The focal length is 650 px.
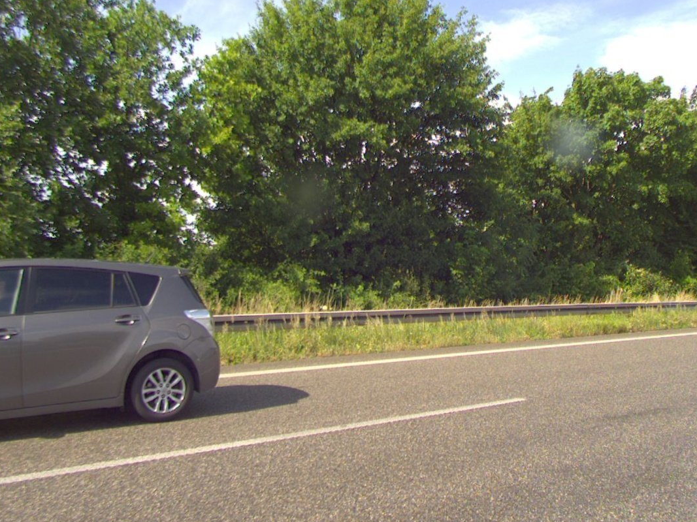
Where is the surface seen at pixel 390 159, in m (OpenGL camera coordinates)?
(1.20, 2.77, -18.47)

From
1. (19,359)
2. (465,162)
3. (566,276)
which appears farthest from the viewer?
(566,276)

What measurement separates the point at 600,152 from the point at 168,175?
15532 mm

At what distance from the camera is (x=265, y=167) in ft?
58.8

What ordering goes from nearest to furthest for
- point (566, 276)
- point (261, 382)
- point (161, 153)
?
point (261, 382) → point (161, 153) → point (566, 276)

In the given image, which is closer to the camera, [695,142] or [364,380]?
[364,380]

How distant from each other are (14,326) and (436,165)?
17.2 m

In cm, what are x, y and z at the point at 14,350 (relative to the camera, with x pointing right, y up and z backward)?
(-296, -76, -586)

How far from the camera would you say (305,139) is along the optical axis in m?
18.0

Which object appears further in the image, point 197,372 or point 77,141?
point 77,141

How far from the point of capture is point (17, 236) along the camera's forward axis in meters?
12.3

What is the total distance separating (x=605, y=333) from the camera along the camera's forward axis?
55.2 ft

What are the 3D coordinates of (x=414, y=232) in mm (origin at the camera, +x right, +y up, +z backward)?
(2027, 834, -19723)

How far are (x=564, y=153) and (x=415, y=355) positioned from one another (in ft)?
43.0

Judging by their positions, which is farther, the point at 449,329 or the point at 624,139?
the point at 624,139

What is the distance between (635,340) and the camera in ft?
47.7

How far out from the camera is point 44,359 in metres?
5.99

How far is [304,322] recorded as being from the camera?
12.8 m

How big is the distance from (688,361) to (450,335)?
192 inches

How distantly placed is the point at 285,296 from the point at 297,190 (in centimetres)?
349

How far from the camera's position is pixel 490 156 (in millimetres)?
18596

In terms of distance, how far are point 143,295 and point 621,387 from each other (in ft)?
19.9

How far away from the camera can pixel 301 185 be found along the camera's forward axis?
17.9m
